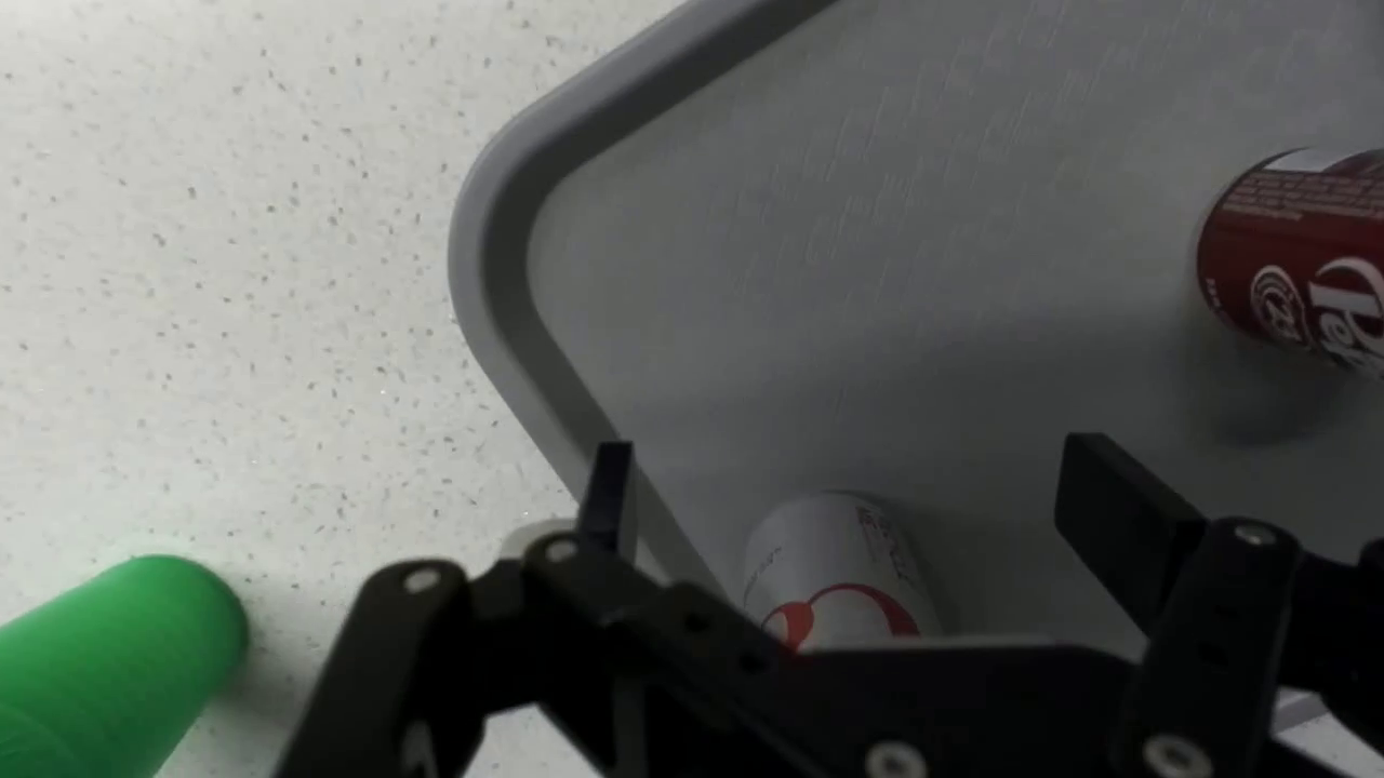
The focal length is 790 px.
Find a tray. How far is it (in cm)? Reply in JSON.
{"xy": [824, 233], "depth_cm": 24.3}
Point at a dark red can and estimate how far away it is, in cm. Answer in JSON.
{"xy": [1290, 246], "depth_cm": 19.9}
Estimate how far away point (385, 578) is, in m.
0.107
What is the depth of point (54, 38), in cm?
23.8
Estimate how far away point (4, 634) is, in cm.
23.3
